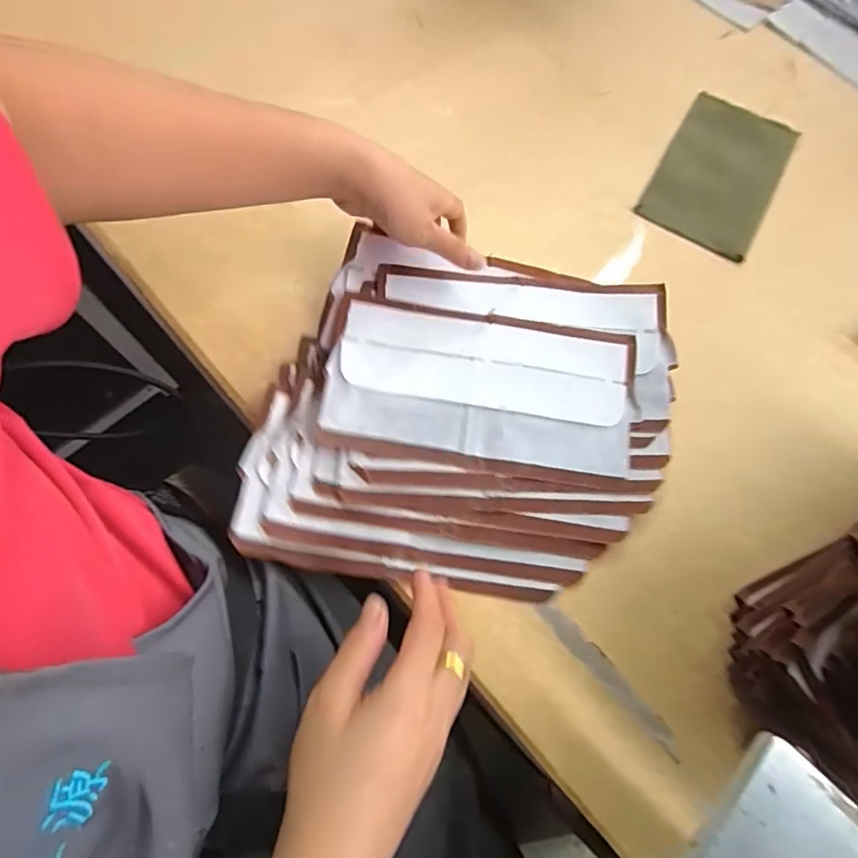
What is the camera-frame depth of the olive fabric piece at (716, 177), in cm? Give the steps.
Edges: (749, 110), (686, 239)
Real size across the line of sight ≈ 13.6 cm
Size in pixels = √((749 - 686)² + (239 - 110)²) = 144 px
Focal length ≈ 550 px
Distance = focal length × real size / size in pixels = 550 × 13.6 / 144 = 51.9 cm
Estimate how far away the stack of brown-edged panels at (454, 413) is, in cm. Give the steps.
Edges: (271, 396), (663, 473)
Real size across the line of sight ≈ 29.8 cm
Size in pixels = √((663 - 271)² + (473 - 396)²) = 399 px
Distance = focal length × real size / size in pixels = 550 × 29.8 / 399 = 41.1 cm
